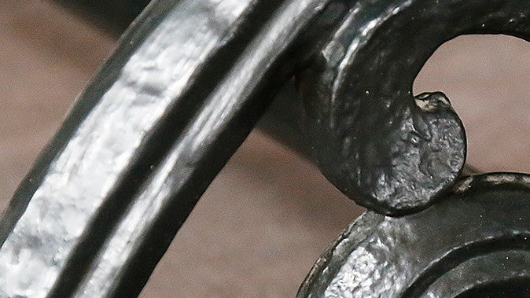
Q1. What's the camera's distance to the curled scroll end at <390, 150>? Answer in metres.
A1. 0.491 m.

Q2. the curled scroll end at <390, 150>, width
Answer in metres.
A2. 0.038 m.

